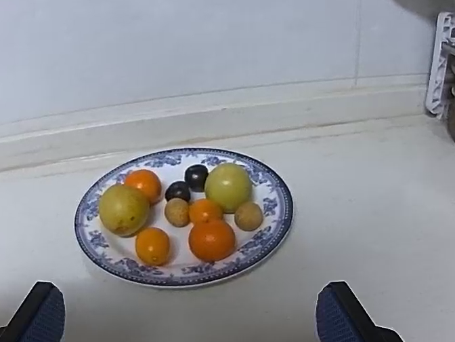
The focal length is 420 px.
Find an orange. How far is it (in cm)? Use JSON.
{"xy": [212, 239], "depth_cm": 34.8}
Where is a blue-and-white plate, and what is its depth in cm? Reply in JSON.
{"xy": [110, 252], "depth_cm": 37.0}
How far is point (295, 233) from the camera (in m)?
0.39
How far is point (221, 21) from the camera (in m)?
0.48
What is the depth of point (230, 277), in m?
0.35
